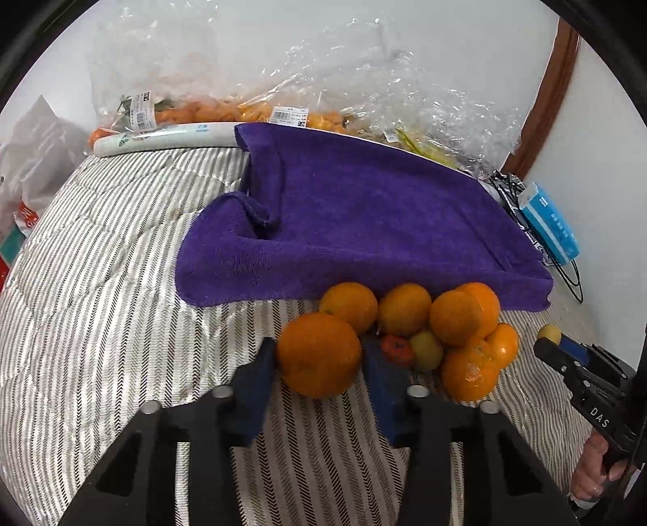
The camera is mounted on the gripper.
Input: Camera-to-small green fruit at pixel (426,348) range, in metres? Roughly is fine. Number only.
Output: 0.13
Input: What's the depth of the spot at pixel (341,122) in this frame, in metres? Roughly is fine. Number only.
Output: 0.33
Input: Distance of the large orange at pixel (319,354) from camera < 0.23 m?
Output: yes
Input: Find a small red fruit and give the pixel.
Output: (396,350)
